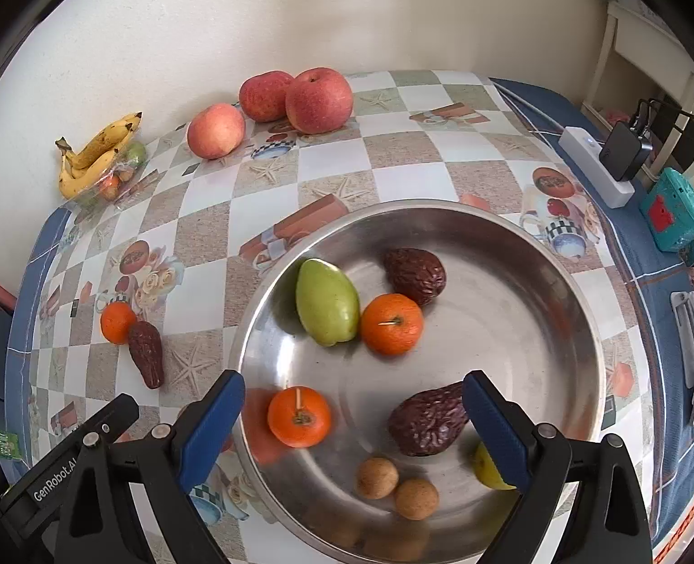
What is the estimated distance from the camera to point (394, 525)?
0.115 meters

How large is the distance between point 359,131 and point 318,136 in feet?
0.144

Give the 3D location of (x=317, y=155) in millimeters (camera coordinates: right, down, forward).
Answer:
(-29, -123, 251)

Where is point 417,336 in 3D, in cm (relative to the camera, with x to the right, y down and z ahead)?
(4.0, 3.1, 15.1)

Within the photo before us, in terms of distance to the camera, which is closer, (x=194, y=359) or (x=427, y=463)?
(x=427, y=463)

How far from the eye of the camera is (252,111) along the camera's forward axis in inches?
11.20

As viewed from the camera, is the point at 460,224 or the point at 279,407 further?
the point at 460,224

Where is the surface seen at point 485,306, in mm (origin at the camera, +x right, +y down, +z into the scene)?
(95, 16, 172)

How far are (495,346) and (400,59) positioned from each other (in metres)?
0.416

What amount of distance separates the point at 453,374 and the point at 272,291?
12.3cm

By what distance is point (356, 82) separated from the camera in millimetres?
324

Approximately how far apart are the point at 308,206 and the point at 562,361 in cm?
22.5

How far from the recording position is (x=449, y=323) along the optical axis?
172 millimetres

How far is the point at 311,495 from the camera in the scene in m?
0.124

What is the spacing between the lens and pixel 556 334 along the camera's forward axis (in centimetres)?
14.6

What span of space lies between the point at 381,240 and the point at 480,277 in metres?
0.074

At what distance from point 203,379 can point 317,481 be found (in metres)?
0.108

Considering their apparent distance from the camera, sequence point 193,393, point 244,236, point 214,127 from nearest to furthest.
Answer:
point 193,393
point 244,236
point 214,127

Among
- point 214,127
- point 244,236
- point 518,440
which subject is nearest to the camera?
point 518,440

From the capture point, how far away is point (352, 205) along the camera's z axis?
0.707 ft

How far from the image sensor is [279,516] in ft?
0.340

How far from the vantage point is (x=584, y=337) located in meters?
0.127

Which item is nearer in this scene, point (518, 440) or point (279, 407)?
point (518, 440)
